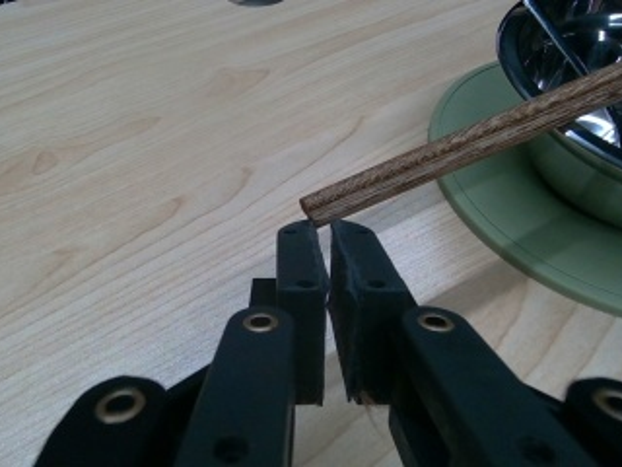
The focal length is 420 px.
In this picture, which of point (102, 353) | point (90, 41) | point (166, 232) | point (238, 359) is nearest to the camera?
point (238, 359)

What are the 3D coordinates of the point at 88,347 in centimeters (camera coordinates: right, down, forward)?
(-8.0, 4.1, 14.5)

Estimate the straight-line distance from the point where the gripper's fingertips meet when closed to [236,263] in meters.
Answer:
0.092

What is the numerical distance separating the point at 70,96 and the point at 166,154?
0.265ft

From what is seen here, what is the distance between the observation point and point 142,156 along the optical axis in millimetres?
236

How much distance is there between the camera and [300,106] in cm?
31.1

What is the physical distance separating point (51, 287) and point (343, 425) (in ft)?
0.404

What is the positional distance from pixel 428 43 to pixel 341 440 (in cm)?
32.9

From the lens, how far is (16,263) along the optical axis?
0.522 ft

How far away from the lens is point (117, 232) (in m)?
0.188

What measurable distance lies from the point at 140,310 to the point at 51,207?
72mm

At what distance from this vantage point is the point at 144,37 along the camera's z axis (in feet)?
1.152

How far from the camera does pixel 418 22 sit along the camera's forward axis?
0.382m

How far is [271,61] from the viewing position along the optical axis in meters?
0.339

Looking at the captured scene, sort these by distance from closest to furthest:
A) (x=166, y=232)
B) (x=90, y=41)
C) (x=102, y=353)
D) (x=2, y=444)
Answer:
(x=2, y=444) < (x=102, y=353) < (x=166, y=232) < (x=90, y=41)

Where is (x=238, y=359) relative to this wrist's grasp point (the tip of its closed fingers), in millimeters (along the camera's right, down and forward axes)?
(-12, 12, -50)

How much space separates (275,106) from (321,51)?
0.080 meters

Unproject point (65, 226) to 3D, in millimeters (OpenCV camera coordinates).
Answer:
(-110, -3, 180)

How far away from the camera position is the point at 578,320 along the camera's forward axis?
21.7 cm

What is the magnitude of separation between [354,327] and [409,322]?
11 mm

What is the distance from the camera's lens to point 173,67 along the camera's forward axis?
1.062 ft

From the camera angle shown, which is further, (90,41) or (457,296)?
(90,41)

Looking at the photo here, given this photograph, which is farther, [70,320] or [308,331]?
[70,320]

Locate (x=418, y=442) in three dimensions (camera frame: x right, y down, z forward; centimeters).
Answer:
(1.8, 3.4, 7.0)

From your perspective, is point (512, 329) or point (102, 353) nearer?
point (102, 353)

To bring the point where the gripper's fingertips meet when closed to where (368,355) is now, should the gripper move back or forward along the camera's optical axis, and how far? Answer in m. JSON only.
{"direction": "back", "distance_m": 0.031}

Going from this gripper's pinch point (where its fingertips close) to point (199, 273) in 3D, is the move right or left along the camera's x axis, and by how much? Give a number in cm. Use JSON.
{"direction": "left", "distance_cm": 5.1}
